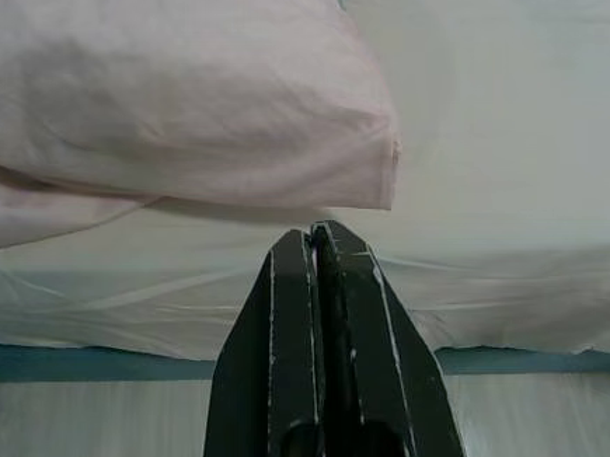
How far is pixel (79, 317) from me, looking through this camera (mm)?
443
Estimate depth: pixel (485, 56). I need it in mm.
467
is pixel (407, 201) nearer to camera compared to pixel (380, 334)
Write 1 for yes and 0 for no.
0
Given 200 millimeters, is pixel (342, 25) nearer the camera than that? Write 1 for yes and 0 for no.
0
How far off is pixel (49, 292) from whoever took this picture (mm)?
415
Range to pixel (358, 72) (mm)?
334
